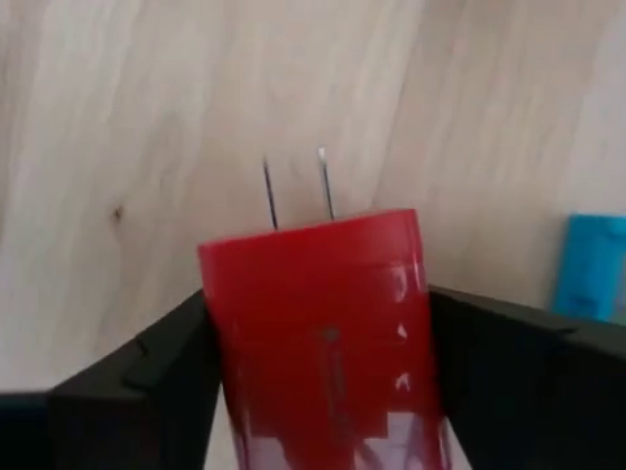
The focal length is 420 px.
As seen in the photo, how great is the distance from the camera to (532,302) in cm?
11.9

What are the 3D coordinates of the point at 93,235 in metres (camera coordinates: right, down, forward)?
(-0.060, 0.000, 0.111)

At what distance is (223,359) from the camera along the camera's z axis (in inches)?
3.42

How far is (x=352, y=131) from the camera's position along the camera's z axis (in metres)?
0.113

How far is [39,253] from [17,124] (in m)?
0.035

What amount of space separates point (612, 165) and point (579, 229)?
0.021 m

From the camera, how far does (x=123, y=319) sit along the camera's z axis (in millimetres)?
113

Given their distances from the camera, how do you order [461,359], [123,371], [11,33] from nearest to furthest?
[123,371] → [461,359] → [11,33]

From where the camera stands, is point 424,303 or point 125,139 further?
point 125,139

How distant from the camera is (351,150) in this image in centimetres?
11.3

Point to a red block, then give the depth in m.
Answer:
(325, 328), 0.084 m

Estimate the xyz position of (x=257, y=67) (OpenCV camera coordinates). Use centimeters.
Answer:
(-1.5, -4.4, 11.0)

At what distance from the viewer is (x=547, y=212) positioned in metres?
0.118

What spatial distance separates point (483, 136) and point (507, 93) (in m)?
0.013

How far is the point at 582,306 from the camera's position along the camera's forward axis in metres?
0.108

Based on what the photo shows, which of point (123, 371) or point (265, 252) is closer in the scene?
point (123, 371)

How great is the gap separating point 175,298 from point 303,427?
0.166 ft

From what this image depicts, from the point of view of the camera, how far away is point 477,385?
0.079 metres
